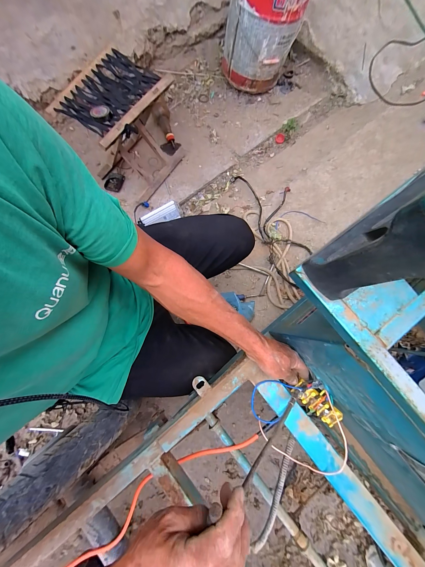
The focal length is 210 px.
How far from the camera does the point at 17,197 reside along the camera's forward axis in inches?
6.64

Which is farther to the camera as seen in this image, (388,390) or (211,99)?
(211,99)

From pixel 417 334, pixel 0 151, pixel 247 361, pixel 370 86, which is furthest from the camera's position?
pixel 370 86

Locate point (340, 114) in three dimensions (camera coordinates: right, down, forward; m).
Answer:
(0.609, -0.802, 1.004)

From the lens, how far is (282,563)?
636mm

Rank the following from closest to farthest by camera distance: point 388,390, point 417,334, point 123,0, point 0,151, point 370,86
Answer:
point 0,151 < point 388,390 < point 417,334 < point 123,0 < point 370,86

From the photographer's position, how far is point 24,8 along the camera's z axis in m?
0.766

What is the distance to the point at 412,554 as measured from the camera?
389 mm

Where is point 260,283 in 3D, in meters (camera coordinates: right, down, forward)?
(0.186, 0.002, 0.825)

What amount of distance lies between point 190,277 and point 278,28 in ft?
3.418

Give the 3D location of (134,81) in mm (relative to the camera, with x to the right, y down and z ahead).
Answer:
(-241, -622, 651)

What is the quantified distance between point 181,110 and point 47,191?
106.9 cm

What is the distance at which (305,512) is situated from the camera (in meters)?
0.673

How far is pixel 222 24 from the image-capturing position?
0.998 meters

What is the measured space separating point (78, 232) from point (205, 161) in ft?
2.848

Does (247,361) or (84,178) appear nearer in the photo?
(84,178)

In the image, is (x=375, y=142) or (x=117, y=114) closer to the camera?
(x=117, y=114)

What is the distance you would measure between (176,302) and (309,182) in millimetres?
863

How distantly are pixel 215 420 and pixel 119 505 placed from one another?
507 mm

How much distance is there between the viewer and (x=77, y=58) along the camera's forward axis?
822mm

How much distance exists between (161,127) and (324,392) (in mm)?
1141

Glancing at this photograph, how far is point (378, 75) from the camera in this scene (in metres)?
0.979

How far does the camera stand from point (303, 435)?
0.422 meters
